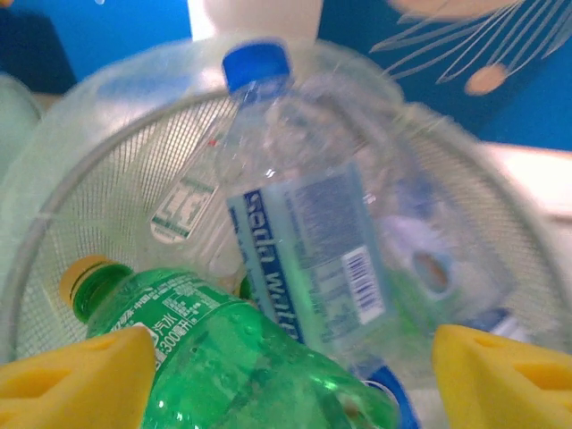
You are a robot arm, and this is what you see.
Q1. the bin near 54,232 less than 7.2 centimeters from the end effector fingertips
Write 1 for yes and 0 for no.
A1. 0

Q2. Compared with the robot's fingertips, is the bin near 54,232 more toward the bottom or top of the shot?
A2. top

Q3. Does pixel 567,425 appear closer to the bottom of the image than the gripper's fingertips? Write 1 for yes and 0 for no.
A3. 1

